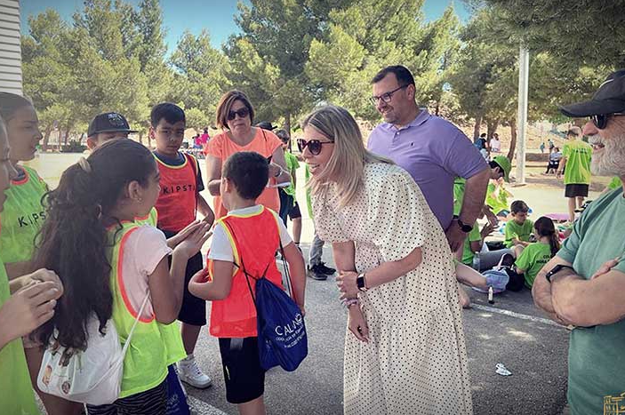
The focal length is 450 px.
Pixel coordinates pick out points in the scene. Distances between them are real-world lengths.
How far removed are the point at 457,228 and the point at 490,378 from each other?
3.68 feet

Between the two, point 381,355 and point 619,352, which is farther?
point 381,355

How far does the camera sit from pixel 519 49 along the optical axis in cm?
500

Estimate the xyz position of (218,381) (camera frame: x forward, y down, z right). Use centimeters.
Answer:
(334, 129, -70)

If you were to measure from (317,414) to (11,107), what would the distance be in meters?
2.54

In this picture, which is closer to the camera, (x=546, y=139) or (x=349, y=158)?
(x=349, y=158)

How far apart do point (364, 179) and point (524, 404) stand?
6.67 feet

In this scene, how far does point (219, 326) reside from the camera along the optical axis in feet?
7.27

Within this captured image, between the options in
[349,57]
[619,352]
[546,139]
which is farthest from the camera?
[546,139]

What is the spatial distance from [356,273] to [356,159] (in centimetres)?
56

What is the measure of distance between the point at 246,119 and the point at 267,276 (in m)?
1.93

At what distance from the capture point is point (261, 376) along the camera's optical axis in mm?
2257

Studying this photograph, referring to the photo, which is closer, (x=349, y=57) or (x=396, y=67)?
(x=396, y=67)

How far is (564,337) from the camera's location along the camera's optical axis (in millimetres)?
3943

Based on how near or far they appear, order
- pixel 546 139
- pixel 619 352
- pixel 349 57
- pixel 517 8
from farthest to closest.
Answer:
1. pixel 546 139
2. pixel 349 57
3. pixel 517 8
4. pixel 619 352

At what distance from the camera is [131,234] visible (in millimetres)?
1830

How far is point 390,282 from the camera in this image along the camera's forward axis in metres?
2.11

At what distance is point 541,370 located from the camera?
11.1 ft

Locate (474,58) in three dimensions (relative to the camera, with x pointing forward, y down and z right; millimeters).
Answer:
(22353, -7528, 8148)

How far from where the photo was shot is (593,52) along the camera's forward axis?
14.2 feet

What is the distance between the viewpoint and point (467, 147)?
120 inches

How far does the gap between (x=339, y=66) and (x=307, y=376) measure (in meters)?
22.7

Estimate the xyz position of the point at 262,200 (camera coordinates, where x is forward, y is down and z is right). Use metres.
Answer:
(3.91, -0.06, -0.44)
